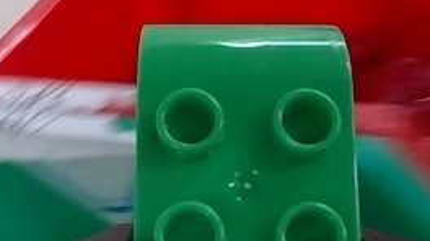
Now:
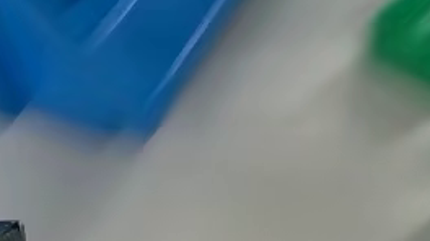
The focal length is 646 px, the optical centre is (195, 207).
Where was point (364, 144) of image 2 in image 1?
out of view
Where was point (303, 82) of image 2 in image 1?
out of view
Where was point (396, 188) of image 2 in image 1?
out of view
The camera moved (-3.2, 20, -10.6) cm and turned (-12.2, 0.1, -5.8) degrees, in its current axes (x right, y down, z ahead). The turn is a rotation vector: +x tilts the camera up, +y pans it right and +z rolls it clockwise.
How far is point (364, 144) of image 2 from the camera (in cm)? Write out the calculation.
Match in image 1: out of view, so can't triangulate
Estimated depth ≈ 19.2 cm
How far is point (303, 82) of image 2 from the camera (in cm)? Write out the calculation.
Match in image 1: out of view, so can't triangulate
Estimated depth ≈ 21.0 cm
